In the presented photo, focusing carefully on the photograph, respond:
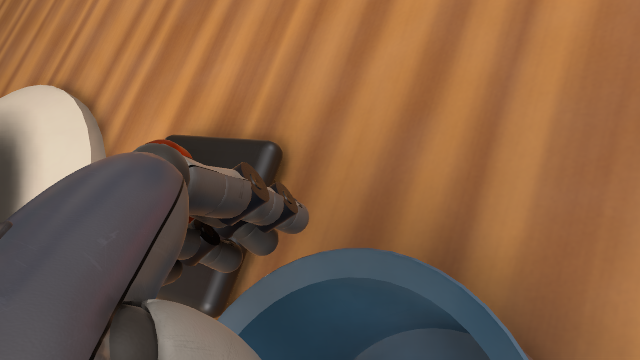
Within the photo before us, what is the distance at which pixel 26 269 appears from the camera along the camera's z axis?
8.8cm

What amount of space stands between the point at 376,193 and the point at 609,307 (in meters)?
0.121

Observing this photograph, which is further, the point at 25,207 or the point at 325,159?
the point at 325,159

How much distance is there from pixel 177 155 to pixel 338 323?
11.3 cm

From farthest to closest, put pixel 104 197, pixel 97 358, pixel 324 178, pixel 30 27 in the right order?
1. pixel 30 27
2. pixel 324 178
3. pixel 104 197
4. pixel 97 358

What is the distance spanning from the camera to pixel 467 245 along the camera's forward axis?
25.0 centimetres

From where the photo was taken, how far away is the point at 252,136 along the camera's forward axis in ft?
1.202

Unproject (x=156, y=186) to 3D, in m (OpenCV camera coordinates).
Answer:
(-0.036, 0.001, 0.121)

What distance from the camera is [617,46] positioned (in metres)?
0.250

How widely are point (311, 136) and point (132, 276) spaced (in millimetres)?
241

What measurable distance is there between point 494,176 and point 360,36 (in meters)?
0.139

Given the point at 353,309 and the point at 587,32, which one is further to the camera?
the point at 587,32

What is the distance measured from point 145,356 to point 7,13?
838 mm

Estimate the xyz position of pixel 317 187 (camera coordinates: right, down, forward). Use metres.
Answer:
(-0.001, 0.004, 0.315)

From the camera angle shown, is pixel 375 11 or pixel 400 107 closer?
pixel 400 107

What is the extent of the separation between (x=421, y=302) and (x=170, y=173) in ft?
0.349

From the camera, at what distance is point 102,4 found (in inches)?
23.61

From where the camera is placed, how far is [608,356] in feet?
0.662

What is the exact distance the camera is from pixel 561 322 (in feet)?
0.706

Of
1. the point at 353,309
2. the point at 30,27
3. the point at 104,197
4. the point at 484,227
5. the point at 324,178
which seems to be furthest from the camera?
the point at 30,27

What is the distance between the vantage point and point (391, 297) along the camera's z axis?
0.201 meters

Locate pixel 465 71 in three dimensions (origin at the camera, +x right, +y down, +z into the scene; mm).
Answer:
(77, -57, 291)

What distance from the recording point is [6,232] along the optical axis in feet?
0.334
